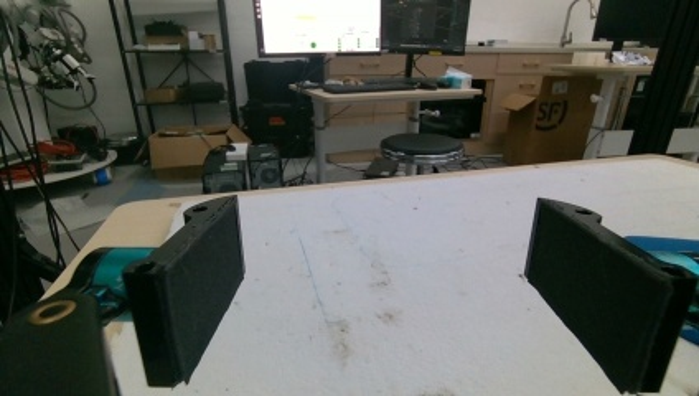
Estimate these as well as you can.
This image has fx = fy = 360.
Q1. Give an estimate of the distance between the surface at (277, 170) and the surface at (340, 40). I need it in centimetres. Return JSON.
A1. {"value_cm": 70.2}

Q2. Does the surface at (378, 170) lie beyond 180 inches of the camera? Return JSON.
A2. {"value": false}

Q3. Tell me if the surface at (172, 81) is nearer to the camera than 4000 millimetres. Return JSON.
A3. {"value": true}

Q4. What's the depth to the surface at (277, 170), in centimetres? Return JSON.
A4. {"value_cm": 172.8}

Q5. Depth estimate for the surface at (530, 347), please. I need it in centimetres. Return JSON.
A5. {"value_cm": 22.8}

